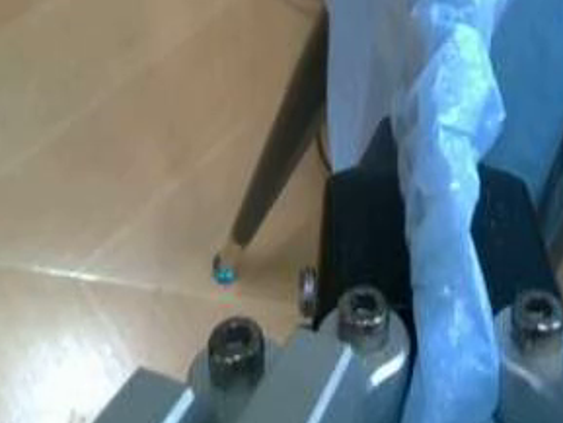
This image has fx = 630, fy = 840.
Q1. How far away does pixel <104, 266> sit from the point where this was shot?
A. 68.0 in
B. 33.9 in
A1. B

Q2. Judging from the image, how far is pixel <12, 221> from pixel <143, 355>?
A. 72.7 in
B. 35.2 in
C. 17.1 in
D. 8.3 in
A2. D

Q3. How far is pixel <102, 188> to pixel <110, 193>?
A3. 0.5 in.

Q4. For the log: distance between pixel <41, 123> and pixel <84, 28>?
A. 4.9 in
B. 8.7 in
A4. A

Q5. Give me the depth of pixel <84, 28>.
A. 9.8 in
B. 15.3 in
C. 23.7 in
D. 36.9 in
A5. D

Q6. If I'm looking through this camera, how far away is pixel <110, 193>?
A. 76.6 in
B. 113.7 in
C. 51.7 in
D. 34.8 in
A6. D

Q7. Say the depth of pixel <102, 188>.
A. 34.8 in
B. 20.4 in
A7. A

